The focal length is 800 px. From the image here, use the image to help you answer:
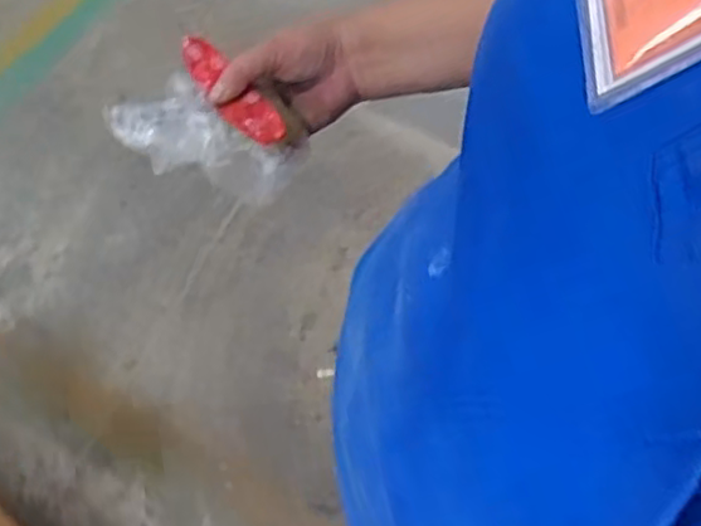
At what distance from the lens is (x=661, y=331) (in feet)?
0.650

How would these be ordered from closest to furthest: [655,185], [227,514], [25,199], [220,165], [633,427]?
[633,427] → [655,185] → [220,165] → [227,514] → [25,199]

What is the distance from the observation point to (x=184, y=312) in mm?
1413

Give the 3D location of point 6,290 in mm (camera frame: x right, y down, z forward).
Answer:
(-622, 51, 1380)

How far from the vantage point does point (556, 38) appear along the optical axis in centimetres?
26.5

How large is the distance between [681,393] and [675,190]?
0.051 m

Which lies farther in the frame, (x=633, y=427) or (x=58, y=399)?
(x=58, y=399)

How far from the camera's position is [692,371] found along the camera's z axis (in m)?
0.187

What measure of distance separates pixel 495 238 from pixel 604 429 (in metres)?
0.087

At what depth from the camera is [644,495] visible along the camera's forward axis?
0.581ft

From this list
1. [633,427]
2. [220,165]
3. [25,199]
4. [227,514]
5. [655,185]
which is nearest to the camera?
[633,427]

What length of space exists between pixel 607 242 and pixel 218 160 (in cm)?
33.5

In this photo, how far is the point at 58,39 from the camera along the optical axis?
150.2 cm

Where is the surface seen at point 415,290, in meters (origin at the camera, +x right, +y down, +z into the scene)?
(0.025, 0.010, 0.323)

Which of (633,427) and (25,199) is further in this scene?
(25,199)

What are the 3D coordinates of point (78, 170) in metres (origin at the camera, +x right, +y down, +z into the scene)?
(-0.553, -0.187, 1.557)

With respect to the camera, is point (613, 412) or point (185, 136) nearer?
point (613, 412)

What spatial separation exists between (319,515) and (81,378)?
1.504ft

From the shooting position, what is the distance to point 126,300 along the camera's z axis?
4.634 ft

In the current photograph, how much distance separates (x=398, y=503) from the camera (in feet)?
0.899

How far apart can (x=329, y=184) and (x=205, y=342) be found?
36.3cm

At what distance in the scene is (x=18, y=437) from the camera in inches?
49.56

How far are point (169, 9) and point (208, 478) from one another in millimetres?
951
